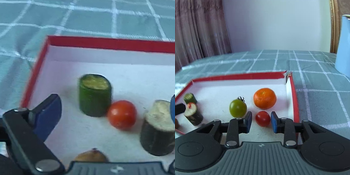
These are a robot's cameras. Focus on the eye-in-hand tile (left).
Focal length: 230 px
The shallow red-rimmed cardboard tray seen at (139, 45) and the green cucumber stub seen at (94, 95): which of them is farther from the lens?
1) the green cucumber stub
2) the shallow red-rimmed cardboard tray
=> 2
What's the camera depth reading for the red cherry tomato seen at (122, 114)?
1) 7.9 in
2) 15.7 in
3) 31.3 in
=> 1
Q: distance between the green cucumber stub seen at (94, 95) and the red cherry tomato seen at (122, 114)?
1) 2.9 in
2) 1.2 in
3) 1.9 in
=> 2
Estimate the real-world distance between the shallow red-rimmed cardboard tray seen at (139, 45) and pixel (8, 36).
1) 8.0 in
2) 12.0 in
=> 1
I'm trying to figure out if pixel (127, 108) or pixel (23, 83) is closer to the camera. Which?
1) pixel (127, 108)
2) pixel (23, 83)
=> 1
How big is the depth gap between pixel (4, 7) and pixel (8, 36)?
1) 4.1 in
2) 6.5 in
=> 1
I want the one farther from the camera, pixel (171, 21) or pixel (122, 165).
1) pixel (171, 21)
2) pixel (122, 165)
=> 1
